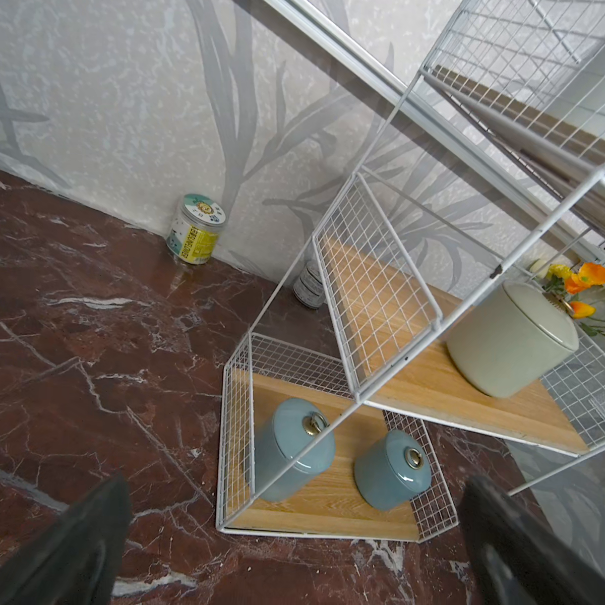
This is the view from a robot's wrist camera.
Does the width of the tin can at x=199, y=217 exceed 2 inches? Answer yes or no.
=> Yes.
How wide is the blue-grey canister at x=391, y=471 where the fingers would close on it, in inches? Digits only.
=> 3.9
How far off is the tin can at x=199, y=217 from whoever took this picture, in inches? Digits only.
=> 22.0
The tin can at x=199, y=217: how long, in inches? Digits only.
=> 4.3
